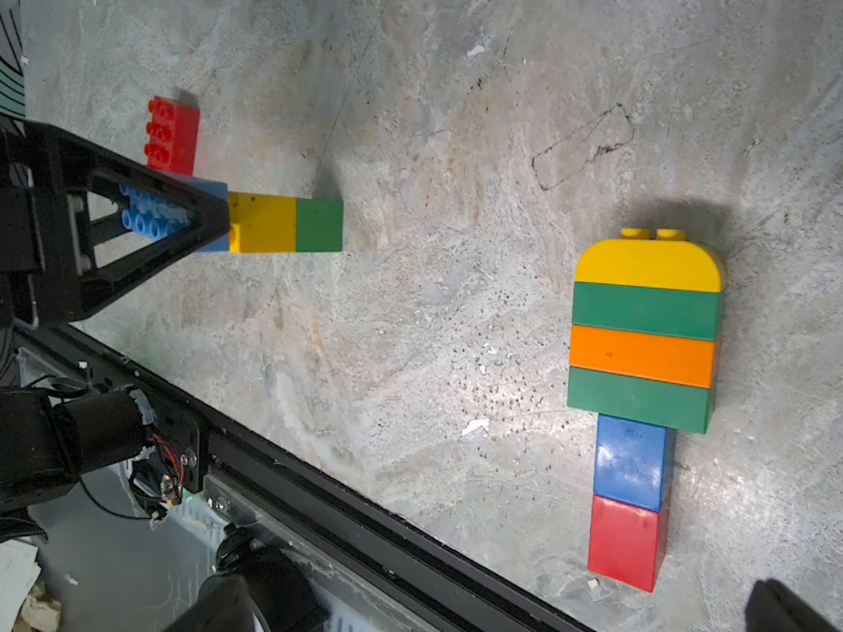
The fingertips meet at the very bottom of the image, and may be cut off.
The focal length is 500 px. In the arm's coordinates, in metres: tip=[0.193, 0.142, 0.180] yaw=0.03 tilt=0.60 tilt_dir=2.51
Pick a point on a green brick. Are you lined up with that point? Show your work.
Green brick: at (638, 399)
Where the gripper would land, going straight down: (651, 416)
Offset right in the picture ~ -0.006 m
Offset up in the picture ~ 0.007 m
Picture right, in the arm's axes = (cos(yaw), sin(yaw)) = (cos(0.03), sin(0.03)) = (1.000, 0.030)
Picture up, in the arm's axes = (-sin(yaw), cos(yaw)) = (-0.030, 1.000)
Move = offset right * picture right + offset up * picture up = -0.006 * (1.000, 0.030) + 0.007 * (-0.030, 1.000) = (-0.006, 0.007) m
Target = tip + move = (0.193, 0.142) + (-0.006, 0.007) = (0.187, 0.149) m
Length of the move = sqrt((-0.006)**2 + 0.007**2) = 0.009 m
Lined up (within 0.02 m)? 0.009 < 0.02, so yes
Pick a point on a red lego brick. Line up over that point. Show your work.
Red lego brick: at (623, 549)
Where the gripper would land, going straight down: (651, 416)
Offset right in the picture ~ -0.011 m
Offset up in the picture ~ -0.063 m
Picture right, in the arm's axes = (cos(yaw), sin(yaw)) = (cos(0.03), sin(0.03)) = (1.000, 0.030)
Picture up, in the arm's axes = (-sin(yaw), cos(yaw)) = (-0.030, 1.000)
Move = offset right * picture right + offset up * picture up = -0.011 * (1.000, 0.030) + (-0.063) * (-0.030, 1.000) = (-0.009, -0.063) m
Target = tip + move = (0.193, 0.142) + (-0.009, -0.063) = (0.184, 0.079) m
Length of the move = sqrt((-0.009)**2 + (-0.063)**2) = 0.064 m
Lined up already (within 0.02 m)? 0.064 >= 0.02, so no
